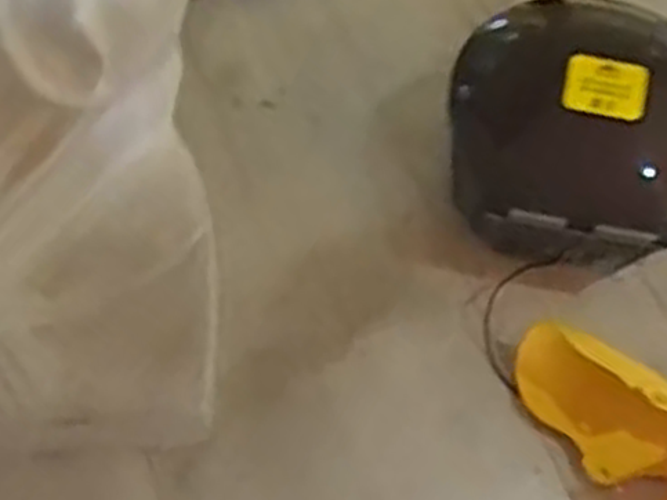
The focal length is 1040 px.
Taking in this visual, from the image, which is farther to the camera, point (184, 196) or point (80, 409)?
point (184, 196)

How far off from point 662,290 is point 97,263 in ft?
2.052

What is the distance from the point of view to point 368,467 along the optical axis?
1.041 metres

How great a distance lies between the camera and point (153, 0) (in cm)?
79.4

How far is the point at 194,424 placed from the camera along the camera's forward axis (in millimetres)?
1045

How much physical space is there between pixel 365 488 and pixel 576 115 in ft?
1.454

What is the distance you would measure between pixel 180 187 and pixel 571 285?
445 mm

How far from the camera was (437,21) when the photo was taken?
1.413 m

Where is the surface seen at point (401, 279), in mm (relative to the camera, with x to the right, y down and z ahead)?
(75, 33, 1151)

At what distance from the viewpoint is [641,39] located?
4.214 feet

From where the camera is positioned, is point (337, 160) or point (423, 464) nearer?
point (423, 464)

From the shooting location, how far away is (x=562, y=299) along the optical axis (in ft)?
3.779

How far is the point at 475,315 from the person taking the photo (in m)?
1.135

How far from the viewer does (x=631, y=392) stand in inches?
41.33

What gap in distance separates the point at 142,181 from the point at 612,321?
533mm

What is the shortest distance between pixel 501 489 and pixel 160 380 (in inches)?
13.93

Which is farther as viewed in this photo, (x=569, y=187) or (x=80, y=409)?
(x=569, y=187)

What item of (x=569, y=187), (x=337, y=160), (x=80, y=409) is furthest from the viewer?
(x=337, y=160)

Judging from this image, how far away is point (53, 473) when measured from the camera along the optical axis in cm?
100.7

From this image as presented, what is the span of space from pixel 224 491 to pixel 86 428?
0.149m

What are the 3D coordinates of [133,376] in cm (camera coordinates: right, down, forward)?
(-19.7, 12.4, 101.7)

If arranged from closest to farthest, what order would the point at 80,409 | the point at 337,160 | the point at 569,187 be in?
the point at 80,409
the point at 569,187
the point at 337,160

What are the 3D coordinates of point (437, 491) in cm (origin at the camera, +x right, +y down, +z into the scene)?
(10.2, 23.8, 102.7)
